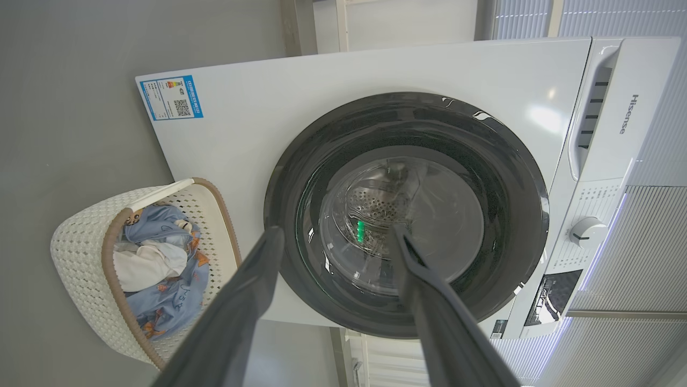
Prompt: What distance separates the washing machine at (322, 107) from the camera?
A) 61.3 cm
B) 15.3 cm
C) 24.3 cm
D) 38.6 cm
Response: D)

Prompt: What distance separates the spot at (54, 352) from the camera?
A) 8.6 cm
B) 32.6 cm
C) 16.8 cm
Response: B)

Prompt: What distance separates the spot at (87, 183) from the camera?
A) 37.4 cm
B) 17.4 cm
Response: A)

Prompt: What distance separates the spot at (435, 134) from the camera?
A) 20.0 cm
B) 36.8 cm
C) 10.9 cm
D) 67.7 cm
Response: B)

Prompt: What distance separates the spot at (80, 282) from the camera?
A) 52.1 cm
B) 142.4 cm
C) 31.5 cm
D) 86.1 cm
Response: C)

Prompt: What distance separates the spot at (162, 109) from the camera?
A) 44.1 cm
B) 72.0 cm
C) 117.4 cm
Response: A)

